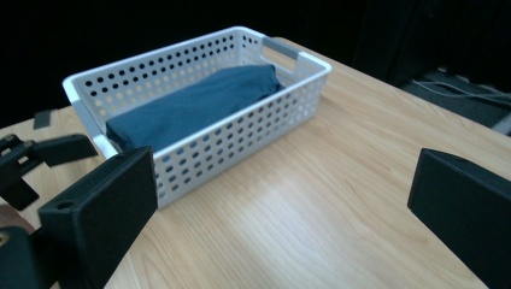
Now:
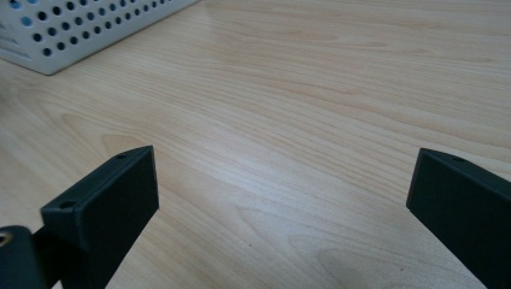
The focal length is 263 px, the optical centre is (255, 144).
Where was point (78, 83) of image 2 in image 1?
[183, 240]
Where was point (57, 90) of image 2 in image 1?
[162, 244]
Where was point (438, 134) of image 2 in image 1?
out of view
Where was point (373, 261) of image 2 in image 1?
out of view
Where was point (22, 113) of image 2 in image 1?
[128, 274]
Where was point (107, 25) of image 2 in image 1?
[220, 160]
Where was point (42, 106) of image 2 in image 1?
[147, 269]
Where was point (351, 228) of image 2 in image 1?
out of view
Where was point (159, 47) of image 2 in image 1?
[265, 203]
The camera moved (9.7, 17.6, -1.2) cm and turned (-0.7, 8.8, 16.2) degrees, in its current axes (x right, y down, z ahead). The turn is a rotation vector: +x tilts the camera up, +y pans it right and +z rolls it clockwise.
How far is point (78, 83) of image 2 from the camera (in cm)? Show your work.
Match in image 1: (183, 240)
Lens distortion: small
Without the rotation = (183, 240) rotated by (0.7, -8.8, -16.2) degrees = (170, 264)
Shift in y = 264 − 83 = 181 px
Pixels from centre = 264 − 144 = 120 px
Depth = (focal length × move down − pixels from centre × move ahead) / shift = (263 × 17.6 − 120 × (-1.2)) / 181 = (4628.8 − (-144)) / 181 = 4772.8 / 181 = 26.4 cm
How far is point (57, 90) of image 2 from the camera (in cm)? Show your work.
Match in image 1: (162, 244)
Lens distortion: small
Without the rotation = (162, 244) rotated by (0.7, -8.8, -16.2) degrees = (149, 275)
Shift in y = 275 − 90 = 185 px
Pixels from centre = 275 − 144 = 131 px
Depth = (focal length × move down − pixels from centre × move ahead) / shift = (263 × 17.6 − 131 × (-1.2)) / 185 = (4628.8 − (-157.2)) / 185 = 4786 / 185 = 25.9 cm
